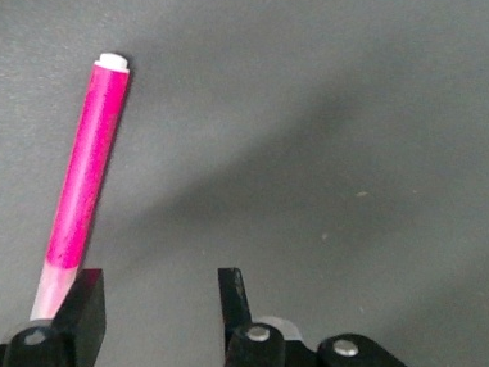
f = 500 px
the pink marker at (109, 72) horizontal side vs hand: left
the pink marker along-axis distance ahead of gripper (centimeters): 5.2
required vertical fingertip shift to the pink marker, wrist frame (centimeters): up: 8.2
